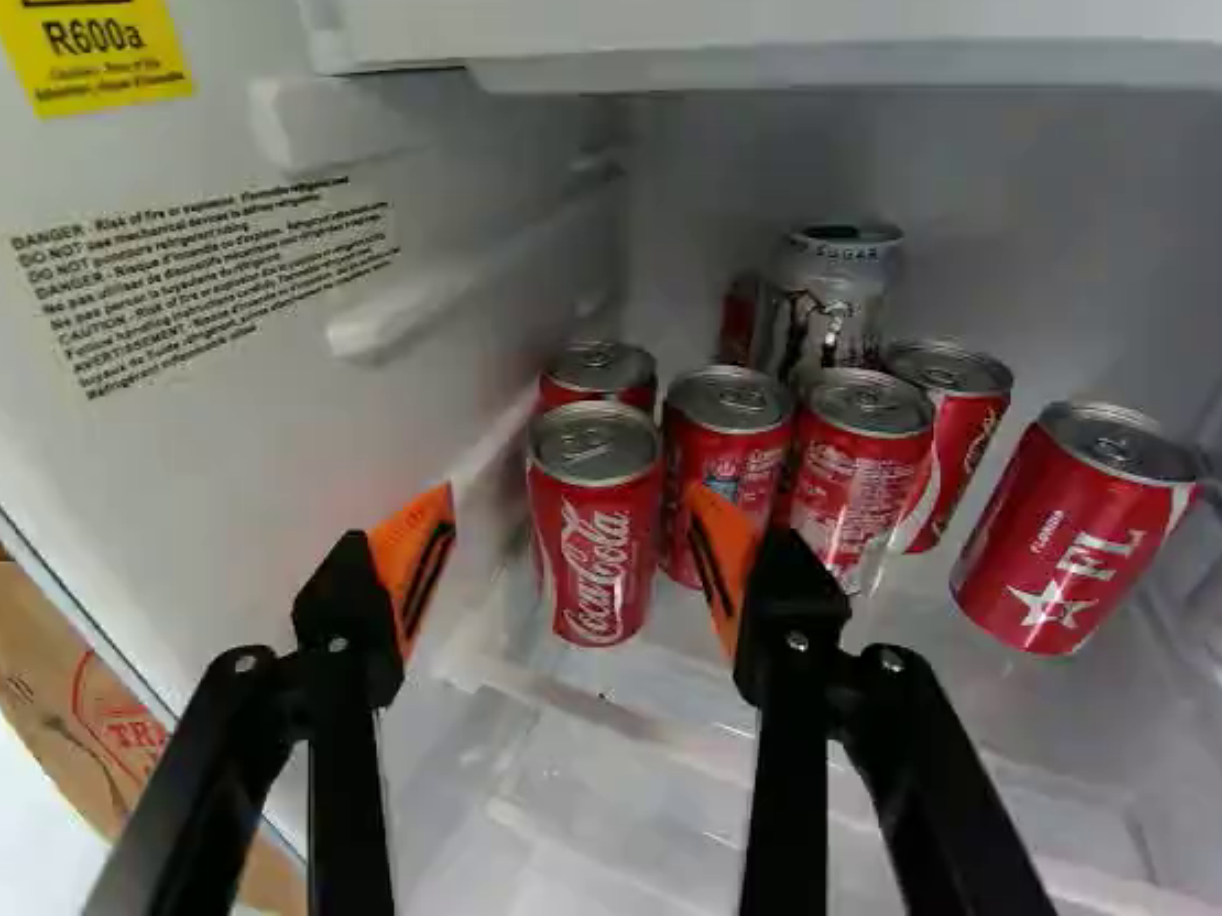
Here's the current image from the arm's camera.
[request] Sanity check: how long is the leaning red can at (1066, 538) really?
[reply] ~11.1 centimeters.
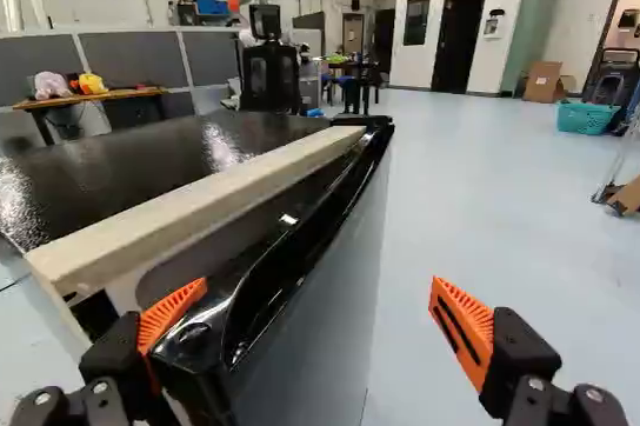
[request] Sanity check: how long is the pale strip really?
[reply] ~34.8 centimeters.
